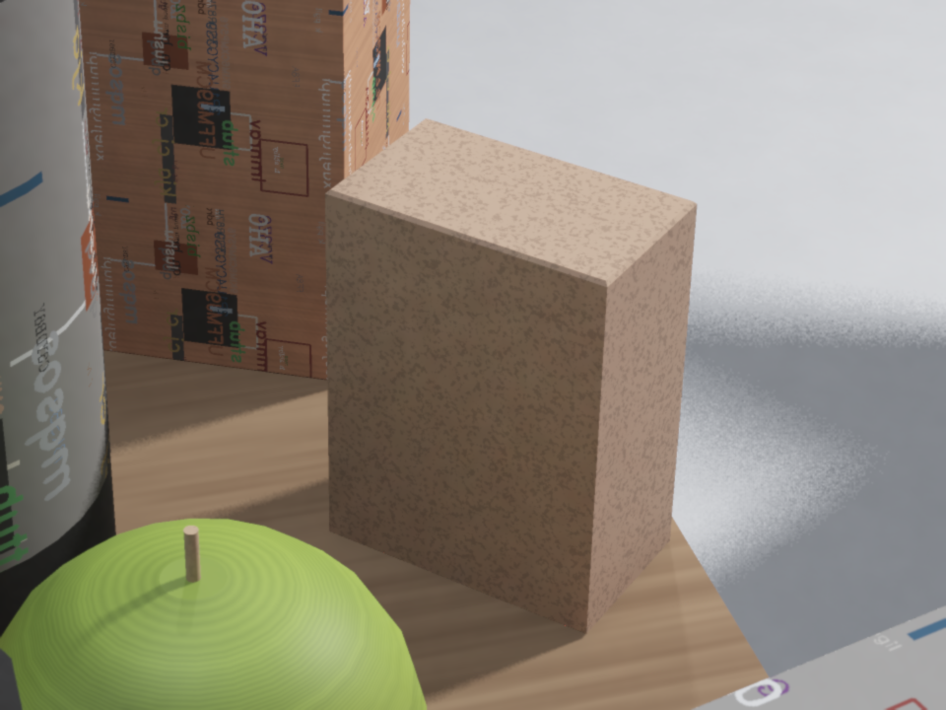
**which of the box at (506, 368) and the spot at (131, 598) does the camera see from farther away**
box at (506, 368)

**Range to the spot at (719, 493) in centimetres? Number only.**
165.0

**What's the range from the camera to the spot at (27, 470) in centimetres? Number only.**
47.5

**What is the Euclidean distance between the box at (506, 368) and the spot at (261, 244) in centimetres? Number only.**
10.4

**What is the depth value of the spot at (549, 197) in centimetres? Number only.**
50.9

